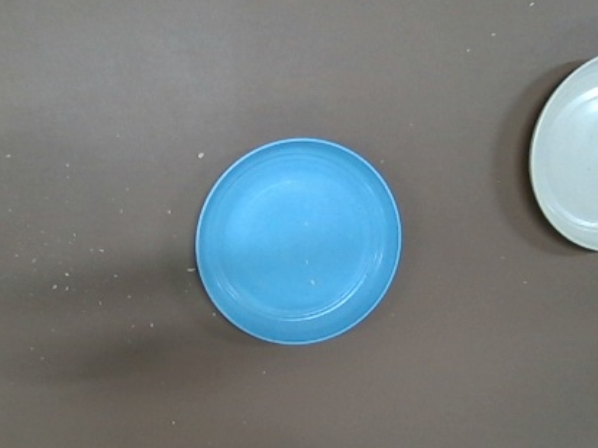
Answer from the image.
Tell me the width of the blue plate at (299, 229) in the real world. Answer in inches. A rough figure will do. Tell me briefly. -> Just about 8 inches.
What's the depth of the blue plate at (299, 229) in this frame? Answer in inches. A rough figure will do. Tell me briefly. -> Roughly 22 inches.
